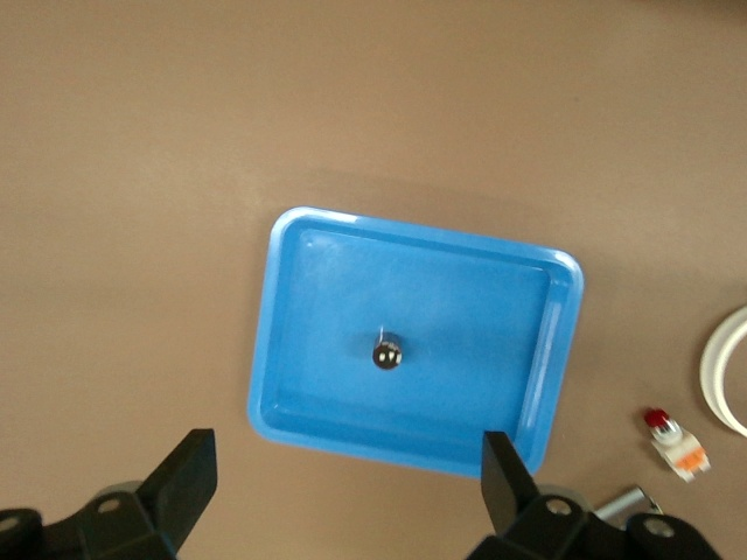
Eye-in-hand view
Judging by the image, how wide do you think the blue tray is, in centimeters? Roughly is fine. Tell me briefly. Looks like 33cm.
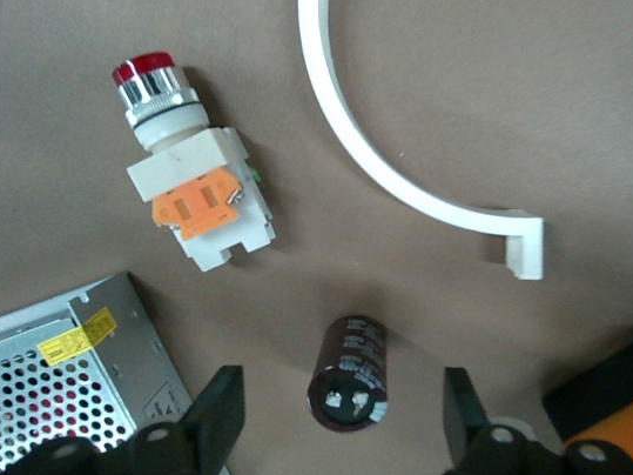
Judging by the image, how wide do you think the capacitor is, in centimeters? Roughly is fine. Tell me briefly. Looks like 3cm.
